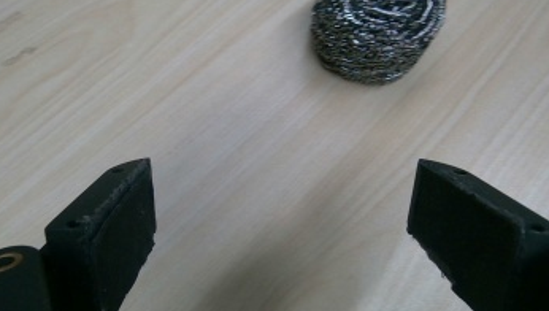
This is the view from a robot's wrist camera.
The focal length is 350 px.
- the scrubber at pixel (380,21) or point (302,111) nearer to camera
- The scrubber at pixel (380,21) is closer to the camera.
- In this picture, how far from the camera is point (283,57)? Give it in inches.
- Close to 7.2 inches.
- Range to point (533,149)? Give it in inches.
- 6.7 inches or so.
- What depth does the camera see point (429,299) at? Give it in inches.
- Depth: 5.7 inches.
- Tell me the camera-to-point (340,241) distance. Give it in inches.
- It's about 6.0 inches away.
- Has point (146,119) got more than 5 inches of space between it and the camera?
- Yes.
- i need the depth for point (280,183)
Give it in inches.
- That's 6.3 inches.
